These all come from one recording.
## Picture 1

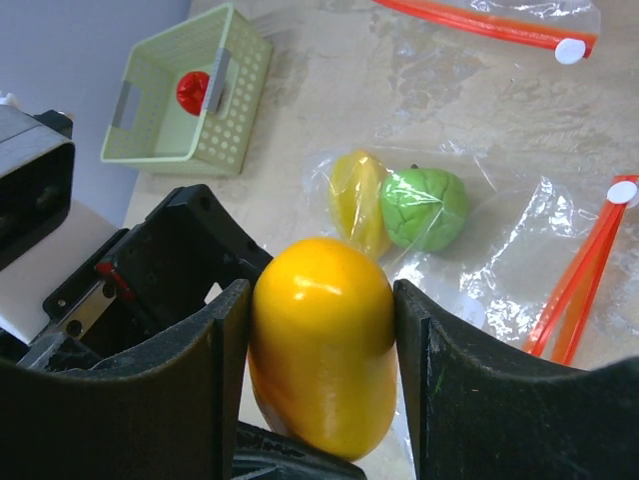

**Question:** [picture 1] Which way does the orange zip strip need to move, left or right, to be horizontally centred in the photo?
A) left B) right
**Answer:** A) left

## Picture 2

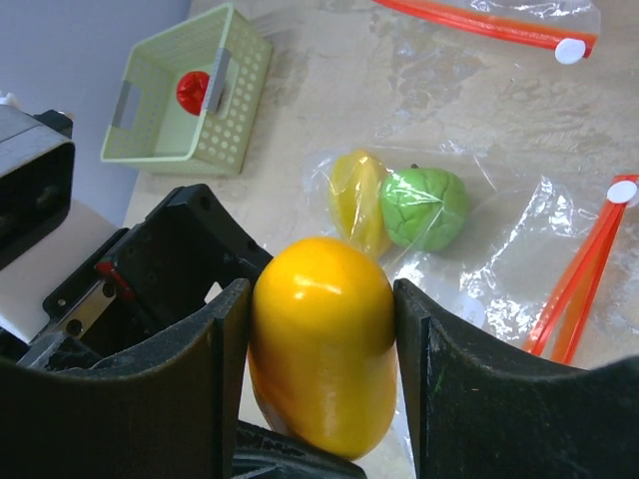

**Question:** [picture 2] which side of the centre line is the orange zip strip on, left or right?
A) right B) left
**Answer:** A) right

